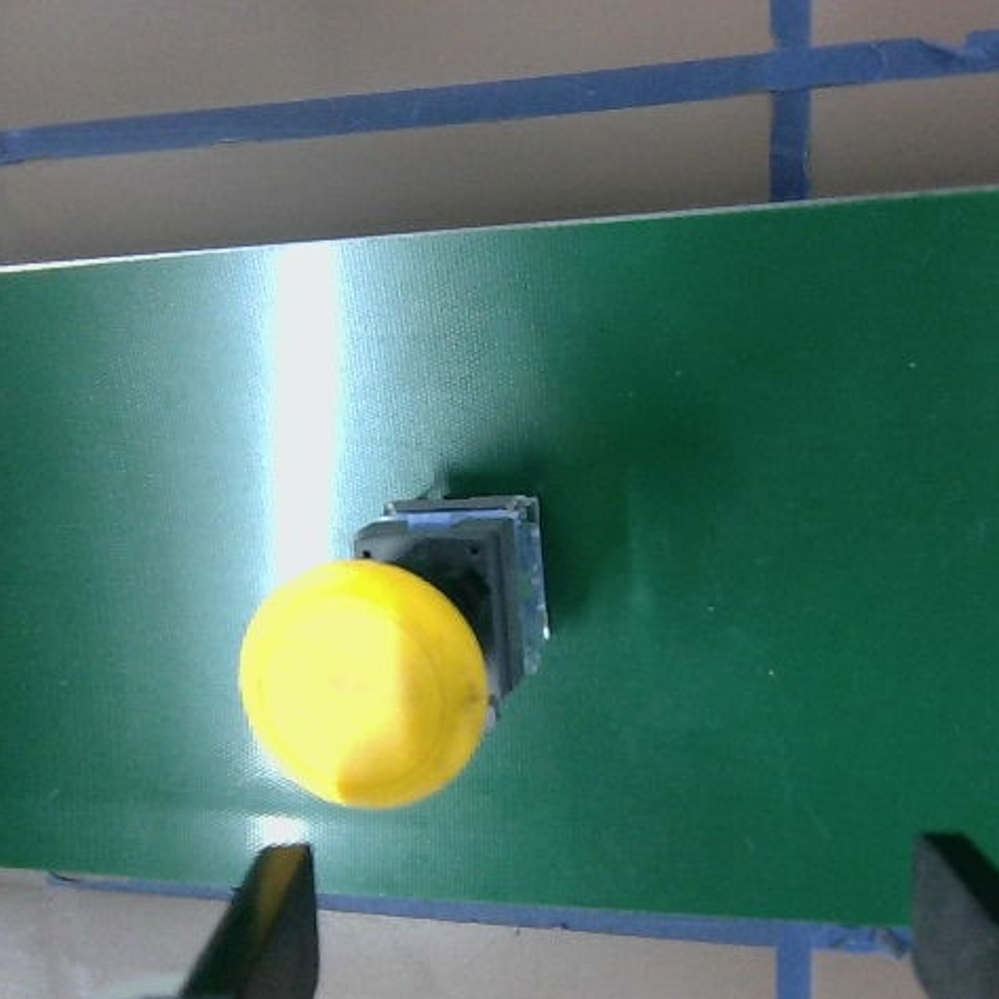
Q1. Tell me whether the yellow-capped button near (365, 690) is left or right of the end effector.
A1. left

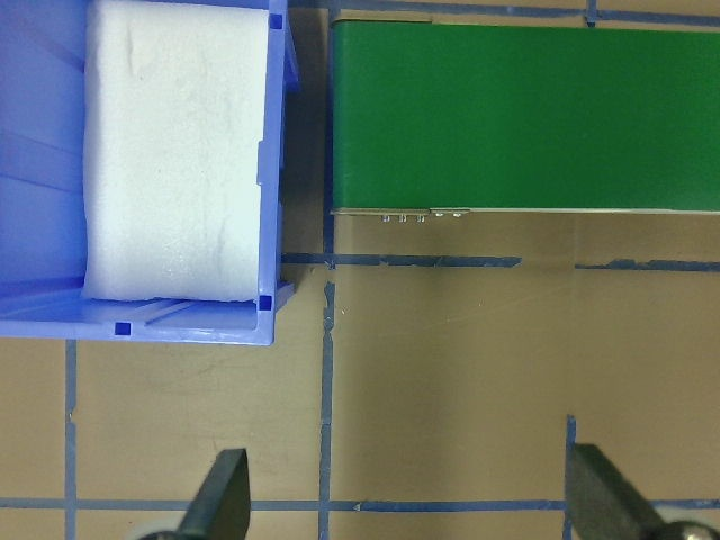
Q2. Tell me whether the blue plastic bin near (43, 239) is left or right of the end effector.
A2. left

